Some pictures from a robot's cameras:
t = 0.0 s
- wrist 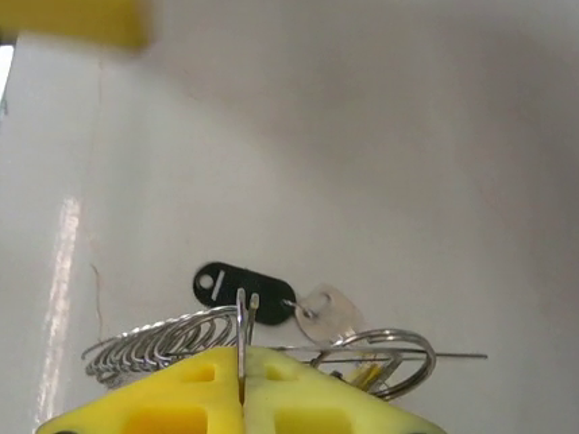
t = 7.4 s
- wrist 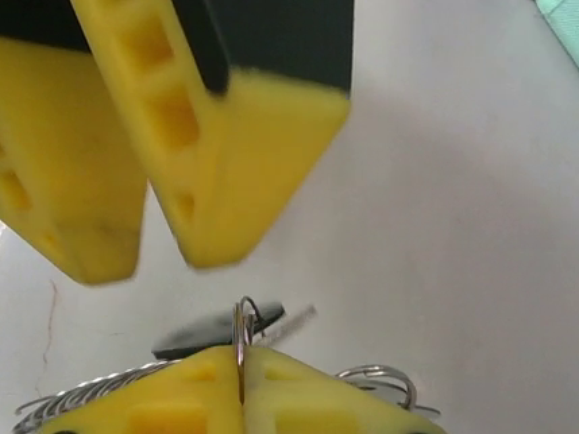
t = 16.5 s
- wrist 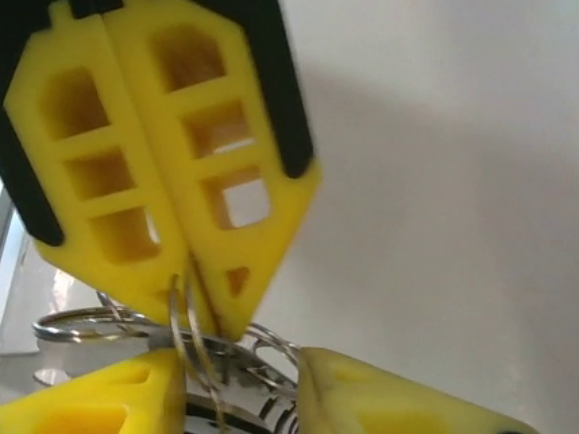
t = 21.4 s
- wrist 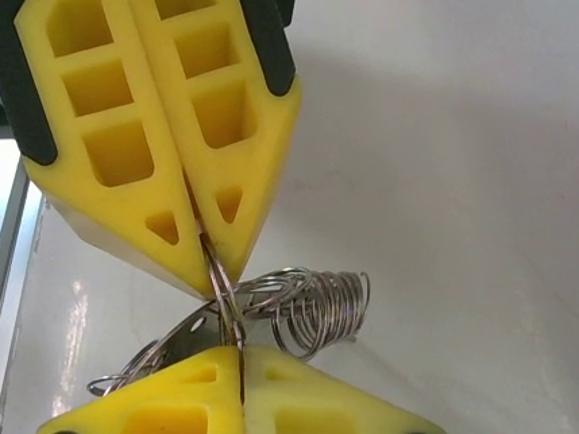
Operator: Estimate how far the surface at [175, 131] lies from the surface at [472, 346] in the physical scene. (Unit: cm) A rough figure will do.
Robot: 20 cm
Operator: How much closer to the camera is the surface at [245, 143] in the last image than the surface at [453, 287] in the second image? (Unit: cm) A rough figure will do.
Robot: 21 cm
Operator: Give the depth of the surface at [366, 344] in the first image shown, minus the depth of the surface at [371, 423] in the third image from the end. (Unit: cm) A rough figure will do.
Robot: 17 cm
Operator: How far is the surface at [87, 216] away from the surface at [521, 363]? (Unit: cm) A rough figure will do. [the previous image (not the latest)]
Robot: 23 cm
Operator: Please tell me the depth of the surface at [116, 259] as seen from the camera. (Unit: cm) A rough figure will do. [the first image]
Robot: 25 cm
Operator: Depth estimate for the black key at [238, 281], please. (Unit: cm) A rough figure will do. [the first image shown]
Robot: 25 cm
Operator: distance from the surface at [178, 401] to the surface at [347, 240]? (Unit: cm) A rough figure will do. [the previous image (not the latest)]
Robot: 20 cm
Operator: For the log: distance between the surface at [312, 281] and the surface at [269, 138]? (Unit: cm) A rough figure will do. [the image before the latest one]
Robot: 19 cm
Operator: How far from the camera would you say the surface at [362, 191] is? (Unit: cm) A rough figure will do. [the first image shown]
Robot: 27 cm
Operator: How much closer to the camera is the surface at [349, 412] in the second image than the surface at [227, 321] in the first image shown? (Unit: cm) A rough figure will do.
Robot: 17 cm
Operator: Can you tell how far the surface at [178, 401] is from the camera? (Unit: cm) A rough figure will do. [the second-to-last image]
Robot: 9 cm
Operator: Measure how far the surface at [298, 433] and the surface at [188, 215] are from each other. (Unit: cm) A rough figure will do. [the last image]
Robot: 4 cm
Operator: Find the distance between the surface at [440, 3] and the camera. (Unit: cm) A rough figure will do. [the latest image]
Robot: 37 cm
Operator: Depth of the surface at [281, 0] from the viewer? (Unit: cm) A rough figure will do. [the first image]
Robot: 32 cm
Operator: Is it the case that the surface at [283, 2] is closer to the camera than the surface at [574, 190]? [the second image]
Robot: yep
